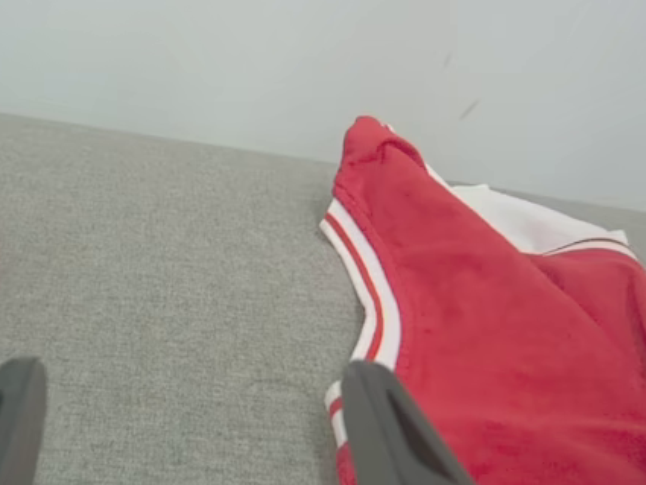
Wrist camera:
distance camera point (x=20, y=73)
Answer: 0.593 m.
Not the pixel distance, the real one: how far is point (x=535, y=40) from point (x=386, y=116)?
Answer: 0.127 m.
how far away is point (x=551, y=64) from point (x=137, y=405)
Answer: 0.544 m.
In the actual world, point (x=171, y=414) is how far from point (x=20, y=73)?
Answer: 0.460 m.
